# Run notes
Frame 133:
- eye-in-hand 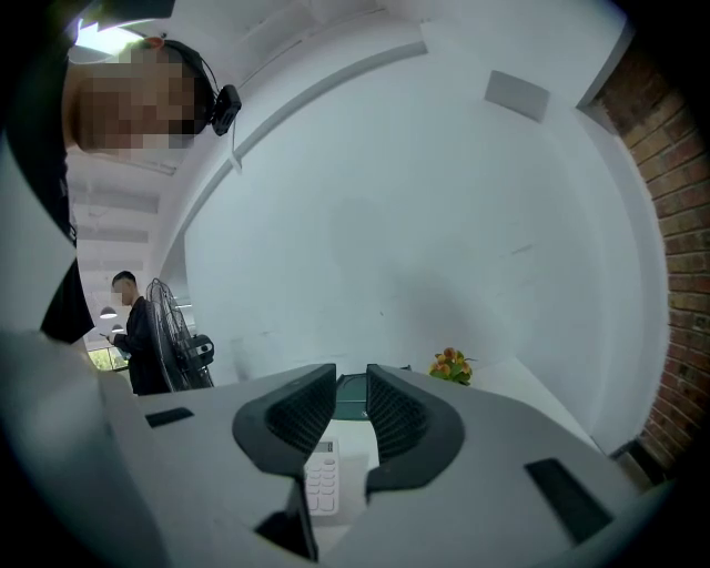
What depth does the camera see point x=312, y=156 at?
62.8cm
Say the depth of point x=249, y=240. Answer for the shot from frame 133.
78.5cm
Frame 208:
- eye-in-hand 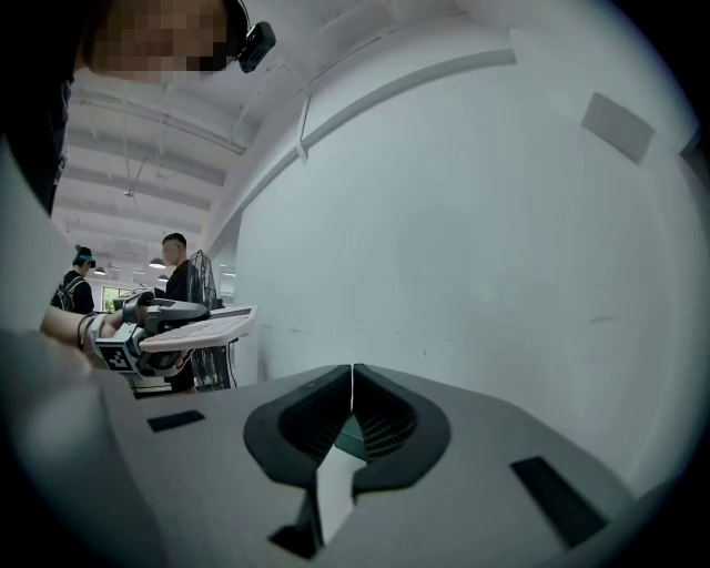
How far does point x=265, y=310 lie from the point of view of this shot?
98.0cm
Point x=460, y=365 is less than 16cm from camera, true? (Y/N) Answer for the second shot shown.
N
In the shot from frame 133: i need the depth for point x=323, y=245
61.4cm
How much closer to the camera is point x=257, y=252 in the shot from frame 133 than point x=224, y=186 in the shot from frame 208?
168.5cm
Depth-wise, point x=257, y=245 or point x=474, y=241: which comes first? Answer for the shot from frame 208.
point x=474, y=241
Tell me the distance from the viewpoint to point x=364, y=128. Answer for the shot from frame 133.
53.8cm
